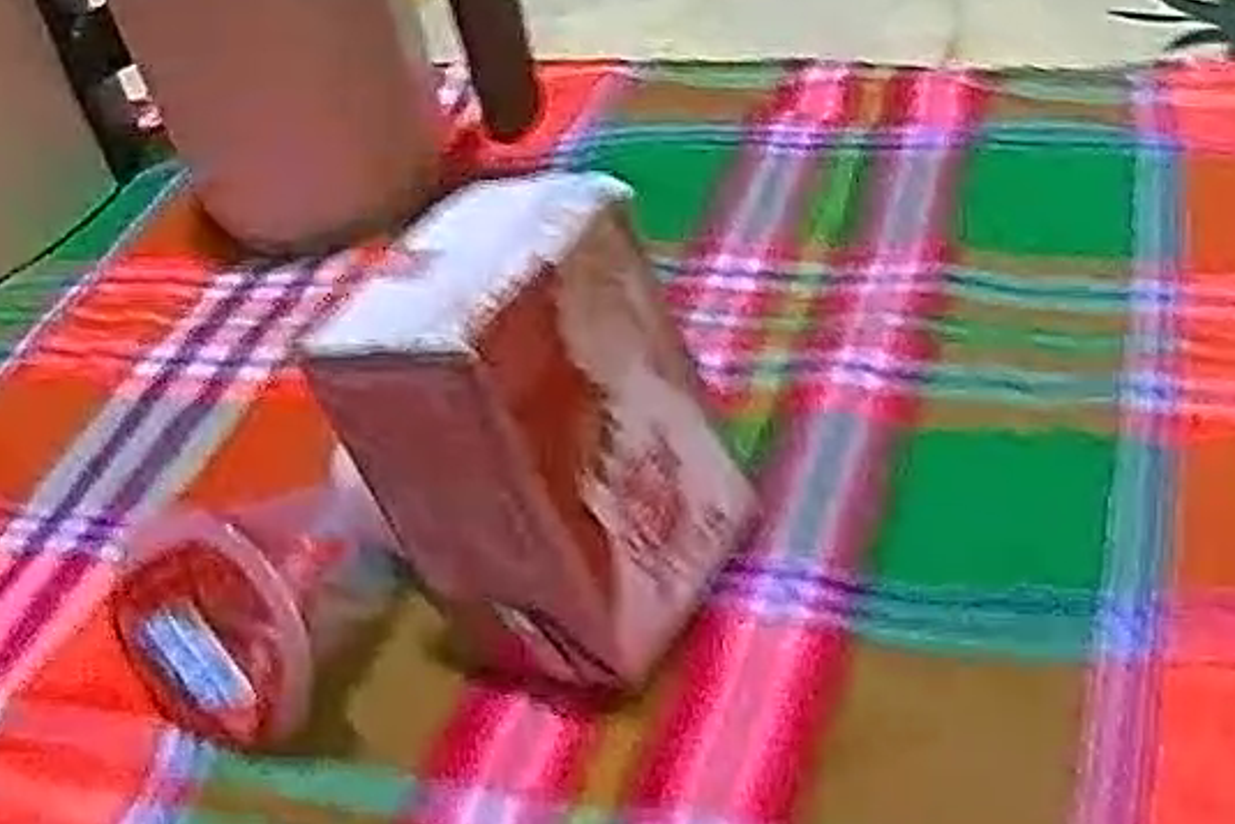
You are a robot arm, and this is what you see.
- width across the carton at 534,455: 6.1 cm
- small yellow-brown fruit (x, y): can't see any small yellow-brown fruit
